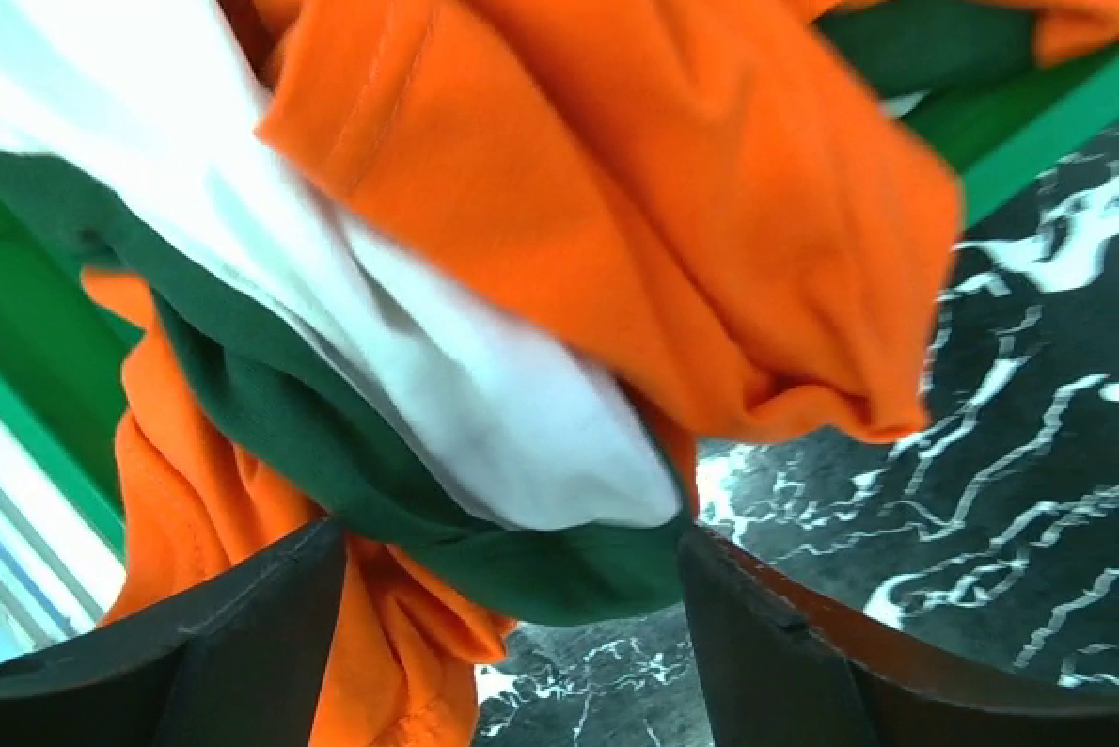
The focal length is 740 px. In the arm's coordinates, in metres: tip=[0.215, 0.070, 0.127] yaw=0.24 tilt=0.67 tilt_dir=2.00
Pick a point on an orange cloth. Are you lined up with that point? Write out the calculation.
Orange cloth: at (205, 503)
Going straight down, the gripper lands at: (520, 527)
Gap right in the picture: about -0.071 m
Gap up in the picture: about 0.003 m
Picture right, in the arm's axes = (cos(yaw), sin(yaw)) = (cos(0.24), sin(0.24)) = (0.971, 0.238)
Picture up, in the arm's axes = (-sin(yaw), cos(yaw)) = (-0.238, 0.971)
Move = gap right * picture right + gap up * picture up = -0.071 * (0.971, 0.238) + 0.003 * (-0.238, 0.971) = (-0.070, -0.014) m
Target = tip + move = (0.215, 0.070) + (-0.070, -0.014) = (0.145, 0.056) m
Length of the move = sqrt((-0.070)^2 + (-0.014)^2) = 0.071 m
Lined up (within 0.02 m)? 0.071 >= 0.02, so no
